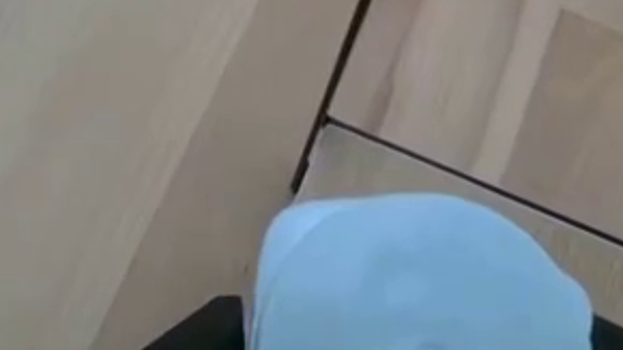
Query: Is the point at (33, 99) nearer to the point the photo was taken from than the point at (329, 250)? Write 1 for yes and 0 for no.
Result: 0
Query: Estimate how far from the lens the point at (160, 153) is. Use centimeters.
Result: 20.8 cm
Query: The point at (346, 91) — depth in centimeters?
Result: 22.1 cm
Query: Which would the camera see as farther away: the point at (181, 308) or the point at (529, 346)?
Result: The point at (181, 308)
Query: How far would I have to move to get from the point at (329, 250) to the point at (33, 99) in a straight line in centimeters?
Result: 14.7 cm
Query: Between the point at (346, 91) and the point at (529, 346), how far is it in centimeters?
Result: 14.4 cm
